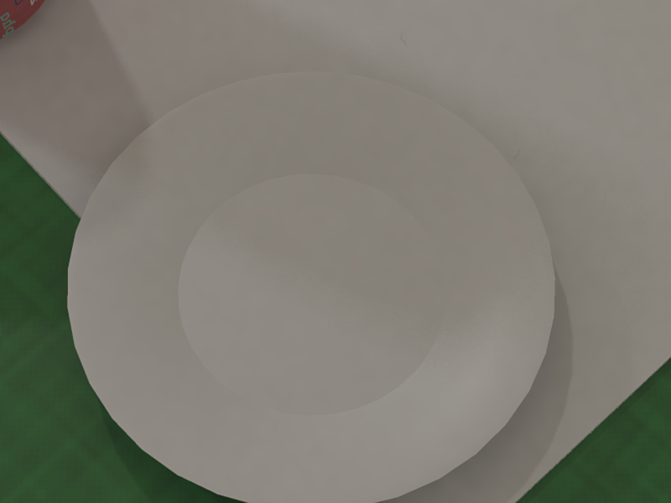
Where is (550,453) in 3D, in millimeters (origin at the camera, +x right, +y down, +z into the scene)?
(69, 65, 438)

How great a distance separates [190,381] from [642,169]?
0.582ft

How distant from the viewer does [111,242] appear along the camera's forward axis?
1.490 ft

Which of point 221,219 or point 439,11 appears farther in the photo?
point 439,11

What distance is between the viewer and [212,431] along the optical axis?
1.401 ft

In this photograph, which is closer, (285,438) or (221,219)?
(285,438)

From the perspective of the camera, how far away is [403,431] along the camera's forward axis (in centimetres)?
42.9

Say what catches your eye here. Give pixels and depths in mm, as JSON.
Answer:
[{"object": "plate", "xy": [311, 290], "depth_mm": 458}]

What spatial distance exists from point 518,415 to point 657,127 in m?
0.125

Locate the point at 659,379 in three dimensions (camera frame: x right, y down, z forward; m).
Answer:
(0.107, 0.042, 0.454)

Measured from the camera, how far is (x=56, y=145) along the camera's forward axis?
0.486m

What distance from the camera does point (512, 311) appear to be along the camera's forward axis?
446mm

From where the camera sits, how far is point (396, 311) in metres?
0.455

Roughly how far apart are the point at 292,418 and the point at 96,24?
17.4 cm

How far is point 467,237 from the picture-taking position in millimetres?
463

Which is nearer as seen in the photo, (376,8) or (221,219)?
(221,219)

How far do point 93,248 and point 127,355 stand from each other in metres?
0.039

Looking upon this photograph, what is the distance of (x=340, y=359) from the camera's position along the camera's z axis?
1.467 feet
